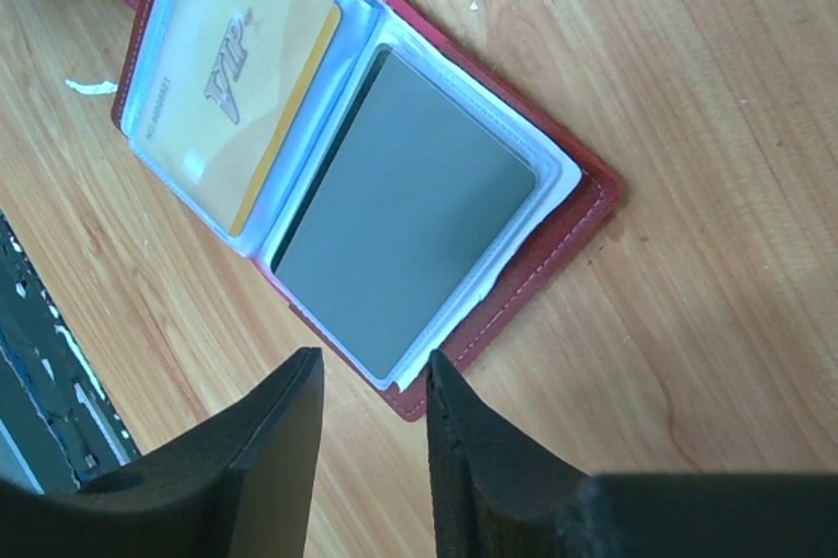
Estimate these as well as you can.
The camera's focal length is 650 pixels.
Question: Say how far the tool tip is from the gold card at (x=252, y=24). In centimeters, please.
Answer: It measures 10.4 cm.

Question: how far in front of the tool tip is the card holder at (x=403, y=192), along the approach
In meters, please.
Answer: About 0.051 m, forward only.

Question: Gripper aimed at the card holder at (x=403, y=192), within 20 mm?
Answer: yep

